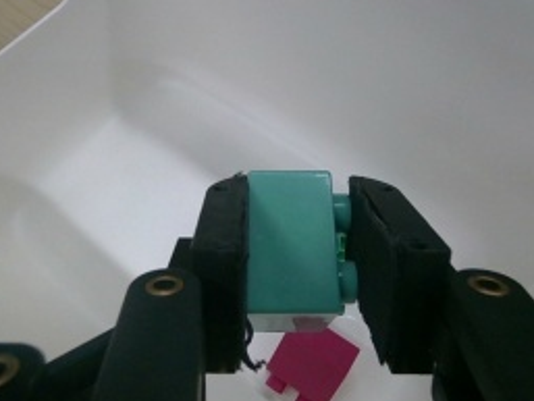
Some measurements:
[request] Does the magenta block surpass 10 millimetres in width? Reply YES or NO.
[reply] YES.
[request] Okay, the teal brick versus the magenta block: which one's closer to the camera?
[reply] teal brick
